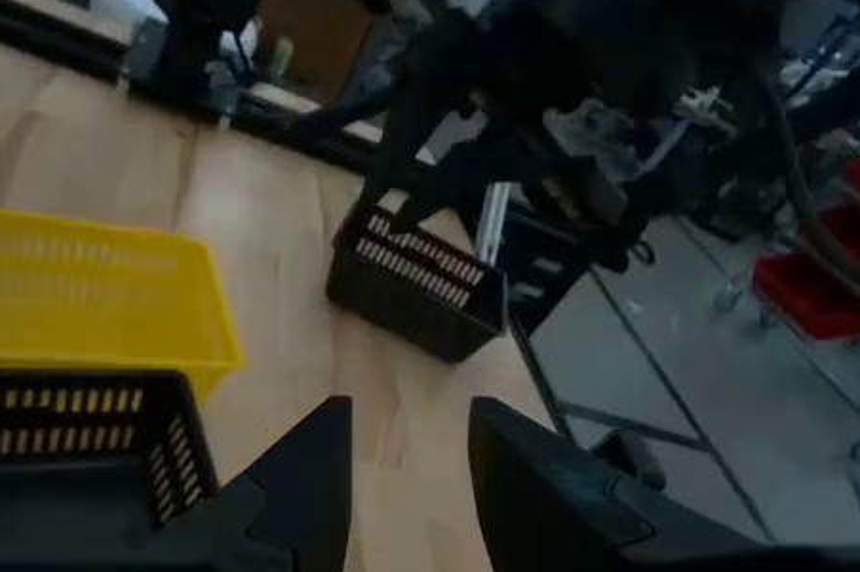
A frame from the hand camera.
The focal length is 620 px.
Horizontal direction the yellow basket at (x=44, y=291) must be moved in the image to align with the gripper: right.
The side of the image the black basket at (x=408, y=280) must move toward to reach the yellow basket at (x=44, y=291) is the left.
